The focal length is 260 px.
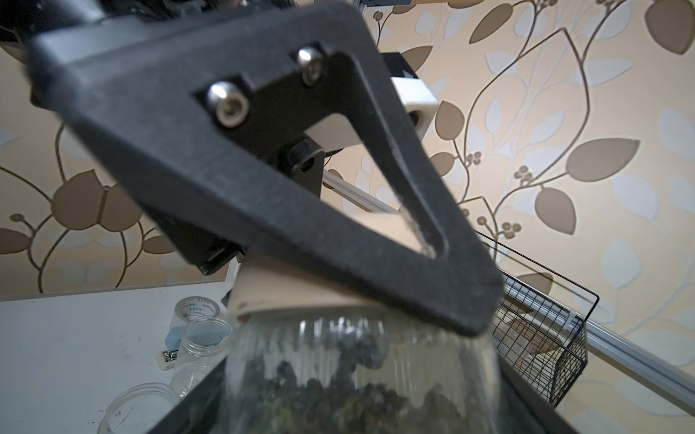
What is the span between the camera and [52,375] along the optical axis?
18.60 inches

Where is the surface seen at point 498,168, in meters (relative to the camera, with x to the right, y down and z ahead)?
(0.324, -0.097, 0.542)

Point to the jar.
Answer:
[353,345]

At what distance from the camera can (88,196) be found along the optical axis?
0.632 m

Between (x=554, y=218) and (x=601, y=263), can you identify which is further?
(x=554, y=218)

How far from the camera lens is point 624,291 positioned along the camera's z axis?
0.403 meters

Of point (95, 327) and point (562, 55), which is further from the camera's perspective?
point (95, 327)

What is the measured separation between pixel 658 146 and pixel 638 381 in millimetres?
345

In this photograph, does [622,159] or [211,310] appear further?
[211,310]

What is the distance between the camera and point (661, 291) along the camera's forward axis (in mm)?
379

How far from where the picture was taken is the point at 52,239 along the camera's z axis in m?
0.623

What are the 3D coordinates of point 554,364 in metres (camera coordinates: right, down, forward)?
(0.352, 0.233, 0.433)

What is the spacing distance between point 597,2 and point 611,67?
0.132 metres

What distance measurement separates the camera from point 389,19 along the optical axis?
79.8 centimetres

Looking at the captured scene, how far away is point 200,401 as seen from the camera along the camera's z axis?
2.79 inches

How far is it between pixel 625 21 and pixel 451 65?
12.23 inches

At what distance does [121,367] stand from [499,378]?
69.5 cm

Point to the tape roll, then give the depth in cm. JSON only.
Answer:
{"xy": [194, 308], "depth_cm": 69.1}

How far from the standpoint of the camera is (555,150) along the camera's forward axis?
479 mm
